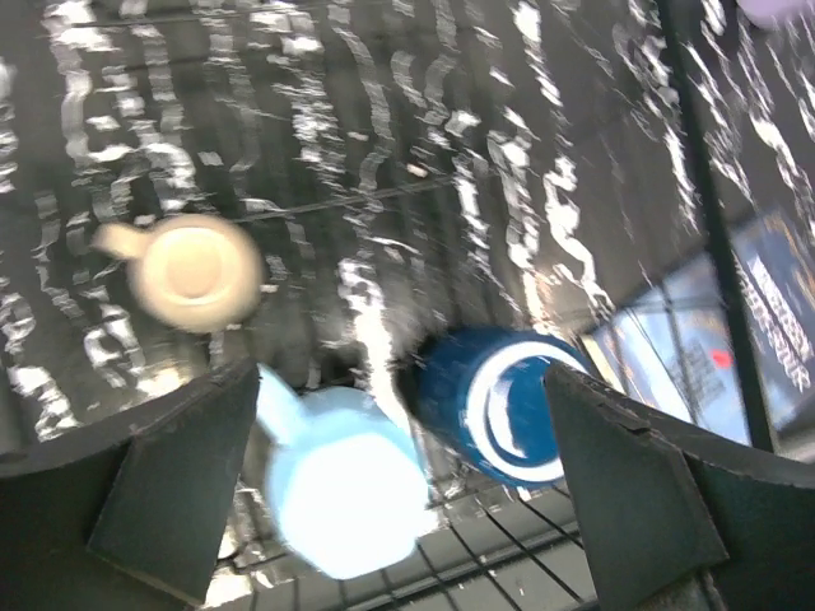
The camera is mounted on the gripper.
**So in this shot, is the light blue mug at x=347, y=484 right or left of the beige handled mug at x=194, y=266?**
right

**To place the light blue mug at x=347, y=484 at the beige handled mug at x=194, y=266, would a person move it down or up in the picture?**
up

